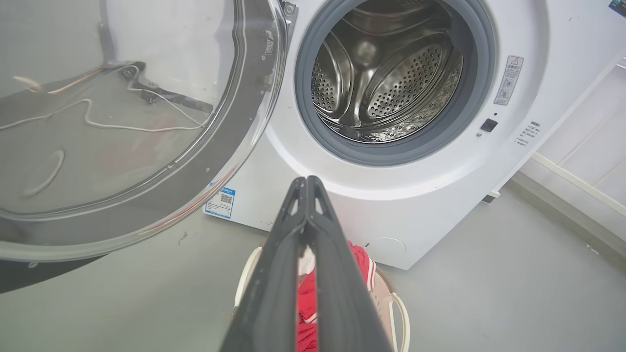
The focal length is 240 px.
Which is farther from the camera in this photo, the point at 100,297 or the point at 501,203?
the point at 501,203

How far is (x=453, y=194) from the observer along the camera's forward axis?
530 mm

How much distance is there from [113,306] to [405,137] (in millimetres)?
692

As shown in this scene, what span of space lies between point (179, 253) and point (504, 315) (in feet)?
3.207

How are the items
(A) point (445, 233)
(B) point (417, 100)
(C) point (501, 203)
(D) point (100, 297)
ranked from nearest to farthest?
(D) point (100, 297) → (A) point (445, 233) → (B) point (417, 100) → (C) point (501, 203)

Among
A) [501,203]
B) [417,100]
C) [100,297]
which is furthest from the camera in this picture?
[501,203]

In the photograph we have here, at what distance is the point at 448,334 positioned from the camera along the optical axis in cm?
62.3

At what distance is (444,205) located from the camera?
549 mm

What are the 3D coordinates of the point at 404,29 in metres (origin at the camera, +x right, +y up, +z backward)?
(0.276, 0.409, -0.691)

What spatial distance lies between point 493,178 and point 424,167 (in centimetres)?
14.1

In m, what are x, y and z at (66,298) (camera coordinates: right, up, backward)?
(-0.475, -0.254, -0.442)

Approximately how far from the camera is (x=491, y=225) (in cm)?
110.4

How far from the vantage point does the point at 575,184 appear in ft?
4.434

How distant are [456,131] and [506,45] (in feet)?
0.526

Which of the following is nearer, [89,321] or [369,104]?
[89,321]

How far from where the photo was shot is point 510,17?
34.9 cm

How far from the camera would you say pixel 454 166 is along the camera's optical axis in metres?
0.507

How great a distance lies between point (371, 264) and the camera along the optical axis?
523 mm

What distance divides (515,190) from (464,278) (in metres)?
1.101

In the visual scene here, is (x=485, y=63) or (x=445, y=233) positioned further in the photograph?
(x=445, y=233)

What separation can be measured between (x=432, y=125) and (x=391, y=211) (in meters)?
0.217

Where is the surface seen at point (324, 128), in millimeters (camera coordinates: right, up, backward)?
(30, 84, -493)

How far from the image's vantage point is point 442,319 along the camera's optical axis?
2.136 ft
